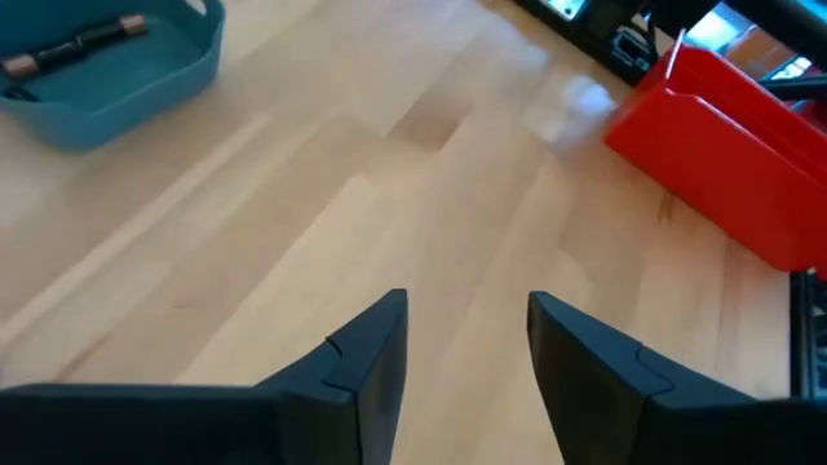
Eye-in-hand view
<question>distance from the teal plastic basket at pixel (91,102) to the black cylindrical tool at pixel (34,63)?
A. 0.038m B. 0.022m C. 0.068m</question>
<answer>A</answer>
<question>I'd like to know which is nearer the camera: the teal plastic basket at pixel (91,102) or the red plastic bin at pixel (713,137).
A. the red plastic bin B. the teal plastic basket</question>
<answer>B</answer>
